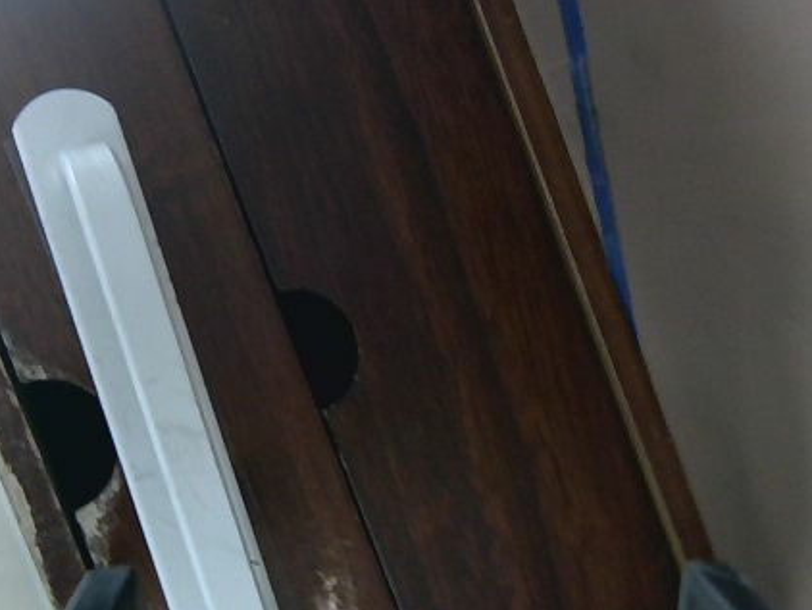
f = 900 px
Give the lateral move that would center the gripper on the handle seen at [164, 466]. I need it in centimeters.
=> 5.9 centimeters left
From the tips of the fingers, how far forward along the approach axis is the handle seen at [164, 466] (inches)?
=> 2.9 inches
